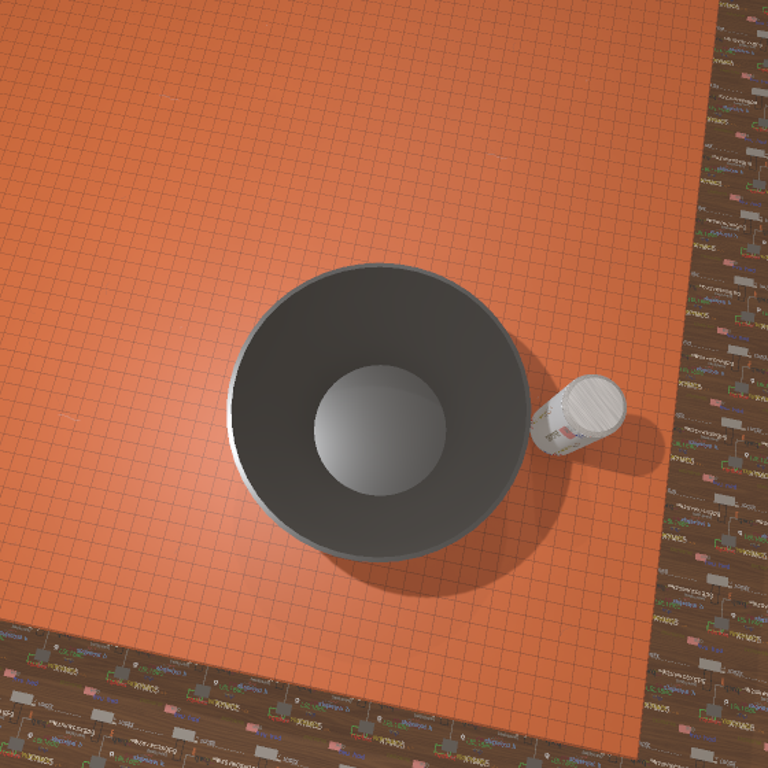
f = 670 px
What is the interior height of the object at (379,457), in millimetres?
126
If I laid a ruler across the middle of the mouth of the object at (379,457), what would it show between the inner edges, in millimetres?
244
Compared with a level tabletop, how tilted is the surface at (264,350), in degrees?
69
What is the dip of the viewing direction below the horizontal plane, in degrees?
77
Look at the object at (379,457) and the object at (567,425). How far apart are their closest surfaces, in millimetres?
25
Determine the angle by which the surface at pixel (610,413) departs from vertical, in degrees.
90
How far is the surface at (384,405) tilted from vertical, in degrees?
90
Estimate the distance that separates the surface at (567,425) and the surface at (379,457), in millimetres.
198
